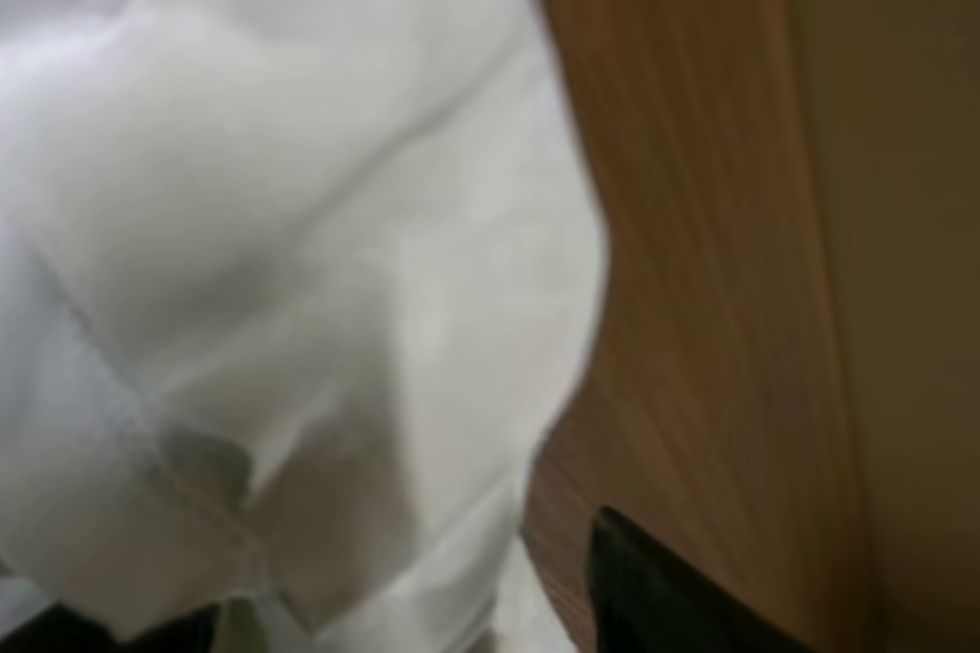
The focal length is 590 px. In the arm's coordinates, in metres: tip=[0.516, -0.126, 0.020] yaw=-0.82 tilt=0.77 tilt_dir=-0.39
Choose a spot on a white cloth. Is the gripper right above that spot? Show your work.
White cloth: pixel (215, 254)
Spot straight below the gripper: (311, 482)
Offset right in the image ≈ -0.017 m
Offset up in the image ≈ 0.045 m
Image right, in the arm's axes = (cos(yaw), sin(yaw)) = (cos(-0.82), sin(-0.82)) = (0.682, -0.731)
Image up, in the arm's axes = (-sin(yaw), cos(yaw)) = (0.731, 0.682)
Move = offset right × image right + offset up × image up = -0.017 × (0.682, -0.731) + 0.045 × (0.731, 0.682) = (0.021, 0.043) m
Target = tip + move = (0.516, -0.126) + (0.021, 0.043) = (0.537, -0.083) m
Distance to move = √(0.021² + 0.043²) = 0.048 m
Lined up (within 0.02 m)? 0.048 ≥ 0.02, so no
